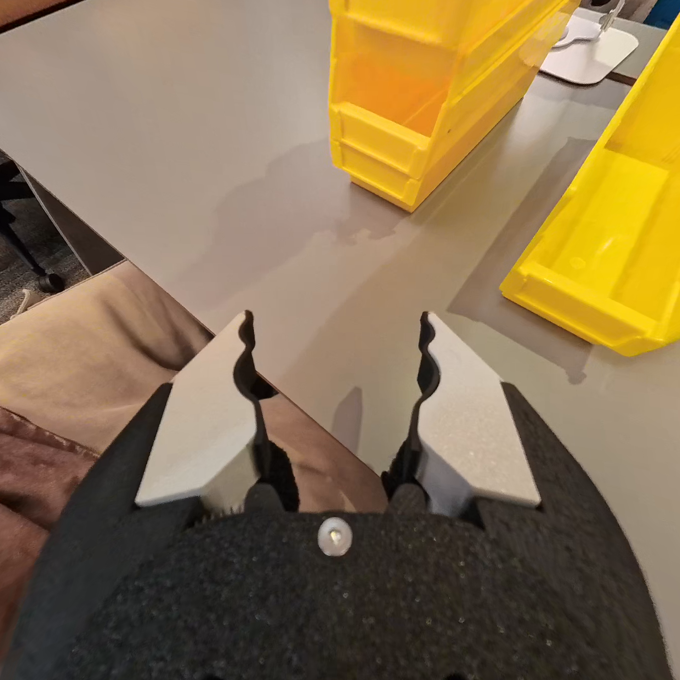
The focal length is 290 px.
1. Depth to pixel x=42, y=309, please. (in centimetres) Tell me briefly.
The distance from the camera to pixel x=42, y=309 is 29.7 centimetres.
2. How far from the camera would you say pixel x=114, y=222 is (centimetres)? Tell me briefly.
Pixel x=114, y=222 has a depth from the camera of 29.2 centimetres.
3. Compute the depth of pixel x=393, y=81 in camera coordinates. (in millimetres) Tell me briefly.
Pixel x=393, y=81 appears at a camera distance of 246 millimetres.
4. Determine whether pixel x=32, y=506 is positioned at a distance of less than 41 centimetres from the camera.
yes
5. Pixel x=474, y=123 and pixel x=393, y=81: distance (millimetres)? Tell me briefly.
The distance of pixel x=474, y=123 from pixel x=393, y=81 is about 82 millimetres.
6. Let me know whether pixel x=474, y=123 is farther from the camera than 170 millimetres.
yes
